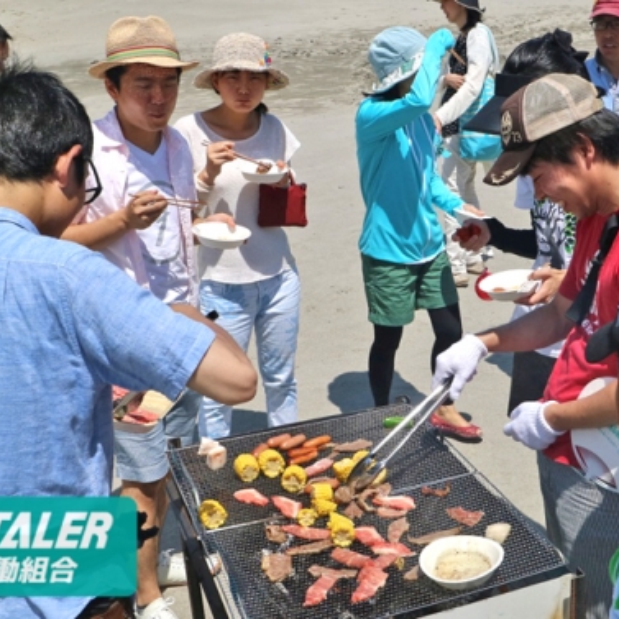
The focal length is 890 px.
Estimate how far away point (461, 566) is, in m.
2.619
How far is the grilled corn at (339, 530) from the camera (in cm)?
275.0
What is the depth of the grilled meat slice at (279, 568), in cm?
262.7
